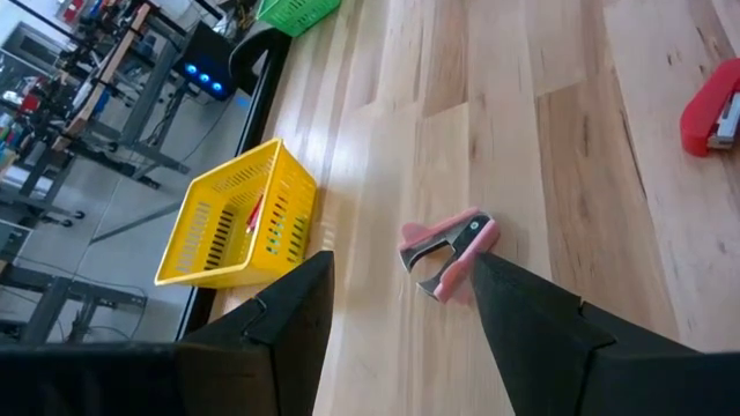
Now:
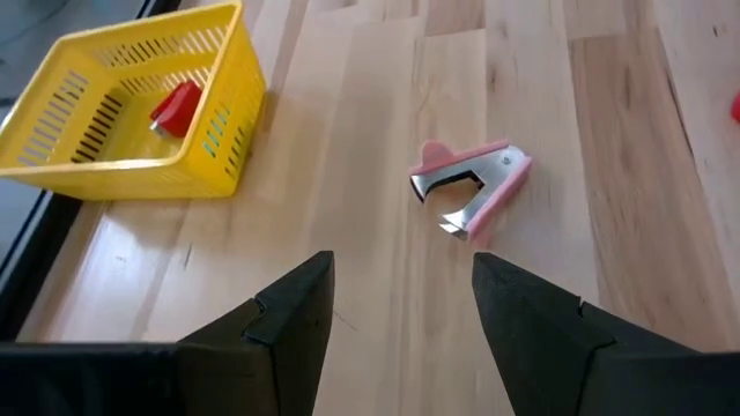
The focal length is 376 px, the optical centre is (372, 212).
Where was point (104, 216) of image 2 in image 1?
[228, 297]
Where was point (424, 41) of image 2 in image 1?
[423, 122]
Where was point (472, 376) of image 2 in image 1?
[456, 415]
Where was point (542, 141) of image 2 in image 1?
[512, 199]
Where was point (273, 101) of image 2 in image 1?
[322, 195]
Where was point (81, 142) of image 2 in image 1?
[211, 248]
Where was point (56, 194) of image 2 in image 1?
[199, 288]
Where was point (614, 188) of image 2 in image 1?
[572, 237]
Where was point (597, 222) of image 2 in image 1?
[556, 271]
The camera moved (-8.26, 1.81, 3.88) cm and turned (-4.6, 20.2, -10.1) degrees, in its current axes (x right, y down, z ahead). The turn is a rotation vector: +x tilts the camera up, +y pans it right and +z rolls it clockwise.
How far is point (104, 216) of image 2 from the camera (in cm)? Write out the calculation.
In image 1: (228, 297)
Lens distortion: small
Without the rotation = (228, 297) rotated by (4.6, -20.2, 10.1) degrees = (33, 236)
Shift in x = 33 - 104 = -71 px
Pixels from centre = 33 - 372 = -339 px
Depth = (focal length × move right - pixels from centre × move ahead) / shift = (376 × (-8.26) - (-339) × 3.88) / (-71) = (-3105.76 - (-1315.32)) / (-71) = -1790.44 / (-71) = 25.2 cm
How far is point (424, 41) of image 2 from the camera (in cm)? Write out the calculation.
In image 1: (423, 122)
Lens distortion: small
Without the rotation = (423, 122) rotated by (4.6, -20.2, 10.1) degrees = (308, 87)
Shift in x = 308 - 424 = -116 px
Pixels from centre = 308 - 372 = -64 px
Depth = (focal length × move right - pixels from centre × move ahead) / shift = (376 × (-8.26) - (-64) × 3.88) / (-116) = (-3105.76 - (-248.32)) / (-116) = -2857.44 / (-116) = 24.6 cm
